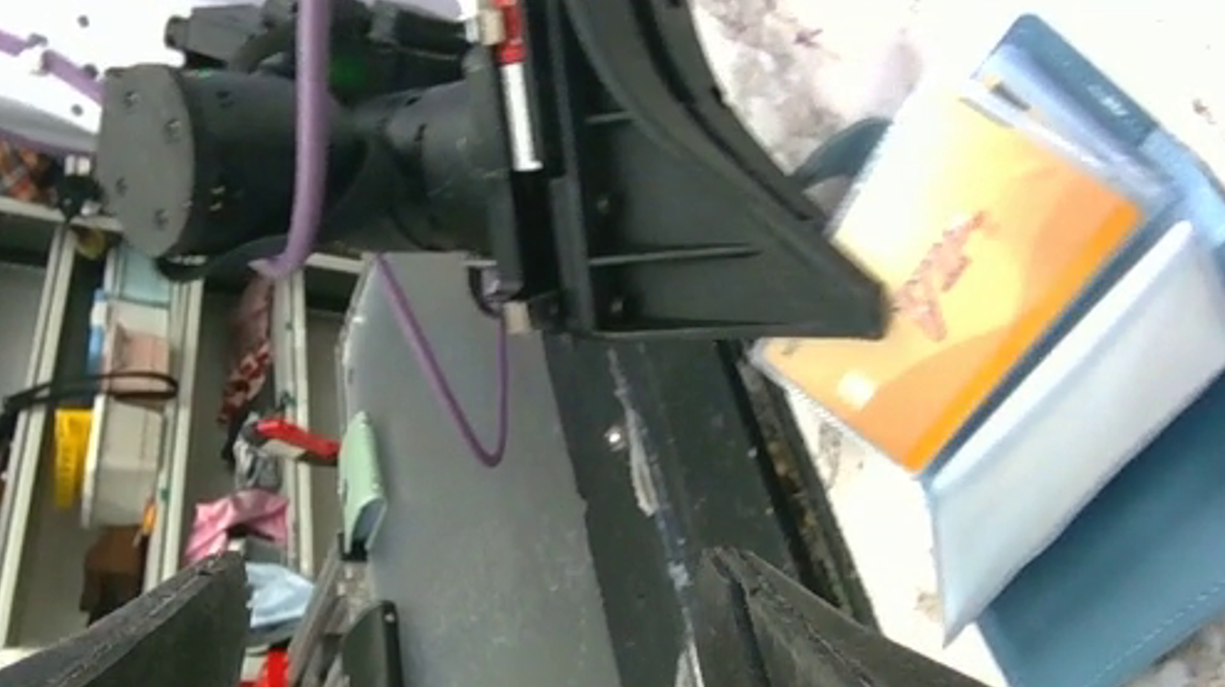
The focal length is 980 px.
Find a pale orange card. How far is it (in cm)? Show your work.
Location: (983, 226)
Edges: (851, 425), (1040, 143)
Apparent size = √((1040 - 851)² + (425 - 143)²) = 339 px
Real size ≈ 8.3 cm
Distance from the camera = focal length · real size / apparent size = 980 · 8.3 / 339 = 24.0 cm
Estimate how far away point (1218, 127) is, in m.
0.21
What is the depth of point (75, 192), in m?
2.41
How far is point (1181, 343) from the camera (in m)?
0.20
